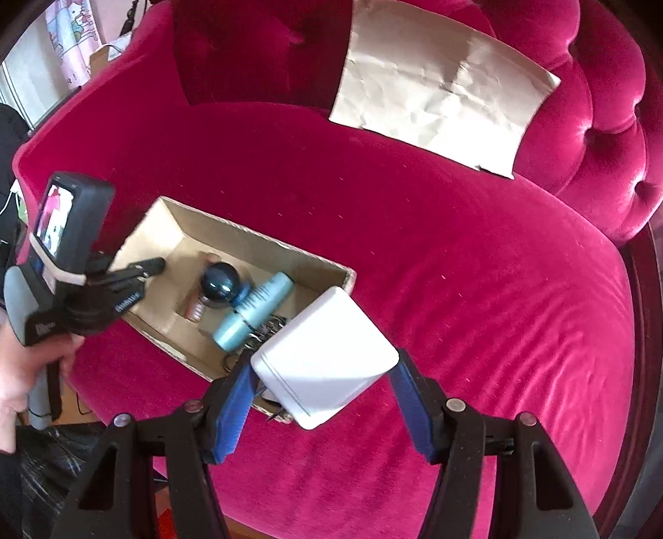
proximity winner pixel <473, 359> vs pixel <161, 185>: pixel <473, 359>
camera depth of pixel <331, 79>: 36.5 cm
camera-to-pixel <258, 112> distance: 39.7 cm
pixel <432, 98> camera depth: 32.8 cm
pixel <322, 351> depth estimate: 9.6 cm
